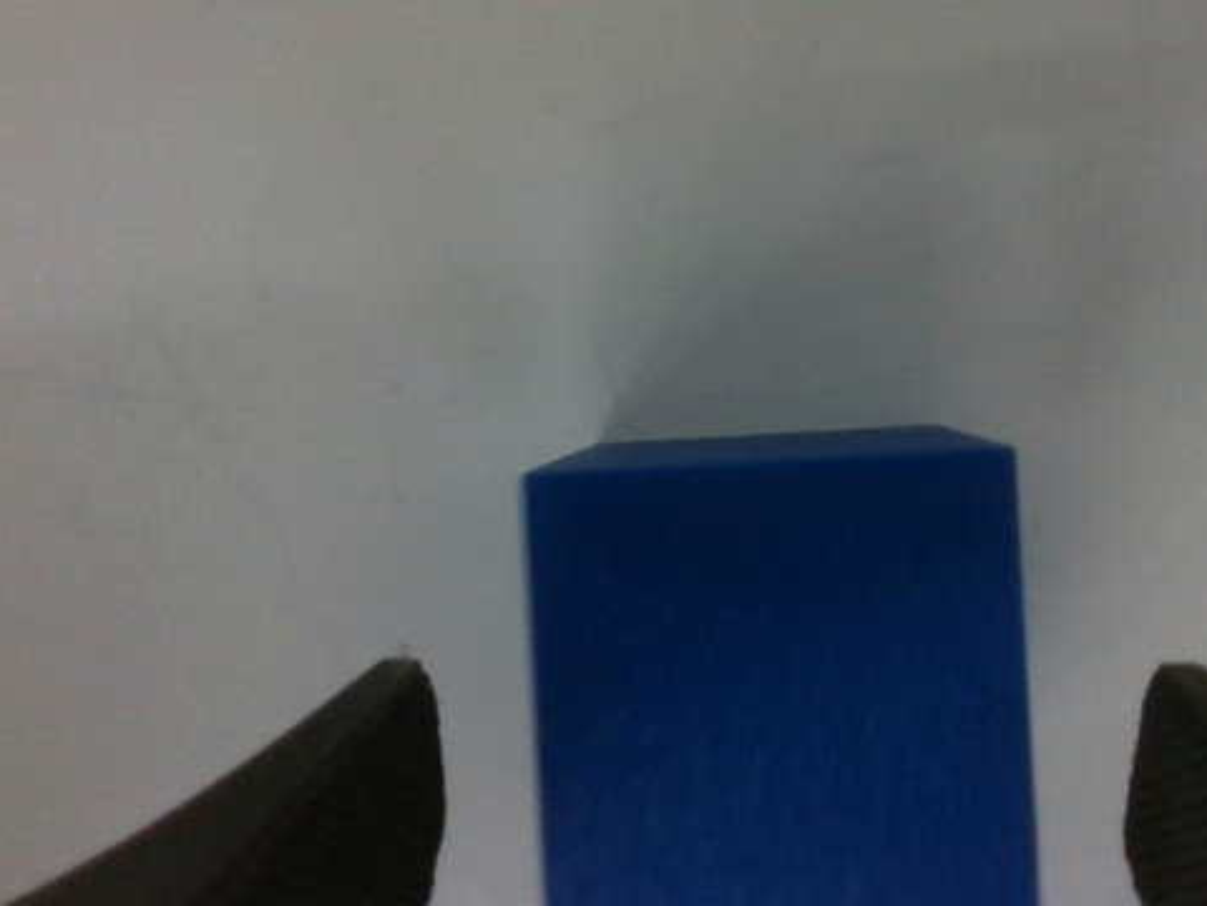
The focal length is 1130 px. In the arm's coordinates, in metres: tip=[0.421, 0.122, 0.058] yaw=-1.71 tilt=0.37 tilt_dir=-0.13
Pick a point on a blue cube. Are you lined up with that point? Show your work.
Blue cube: at (778, 575)
Spot straight below the gripper: (772, 765)
Offset right in the image ≈ 0.000 m
Offset up in the image ≈ 0.020 m
Image right, in the arm's axes = (cos(yaw), sin(yaw)) = (cos(-1.71), sin(-1.71)) = (-0.139, -0.990)
Image up, in the arm's axes = (-sin(yaw), cos(yaw)) = (0.990, -0.139)
Move = offset right × image right + offset up × image up = 0.000 × (-0.139, -0.990) + 0.020 × (0.990, -0.139) = (0.020, -0.003) m
Goal = tip + move = (0.421, 0.122) + (0.020, -0.003) = (0.441, 0.119) m
Distance to move = √(0.020² + (-0.003)²) = 0.02022 m
Lined up (within 0.02 m)? 0.02022 ≥ 0.02, so no
